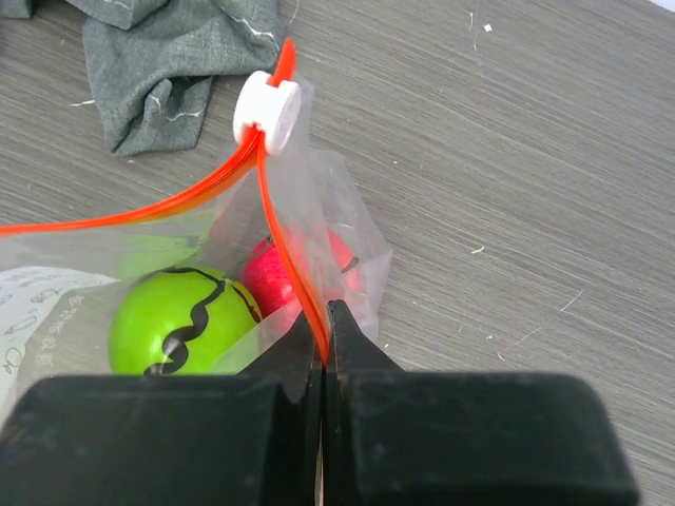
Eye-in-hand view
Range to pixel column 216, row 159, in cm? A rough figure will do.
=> ~33 centimetres.
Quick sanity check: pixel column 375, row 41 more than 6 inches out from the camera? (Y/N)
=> Y.
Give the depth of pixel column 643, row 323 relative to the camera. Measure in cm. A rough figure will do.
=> ~35 centimetres.
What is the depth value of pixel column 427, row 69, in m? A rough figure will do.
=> ~0.37 metres.
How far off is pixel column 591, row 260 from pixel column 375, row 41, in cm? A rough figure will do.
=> ~27 centimetres.
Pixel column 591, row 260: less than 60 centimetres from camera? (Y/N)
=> Y.
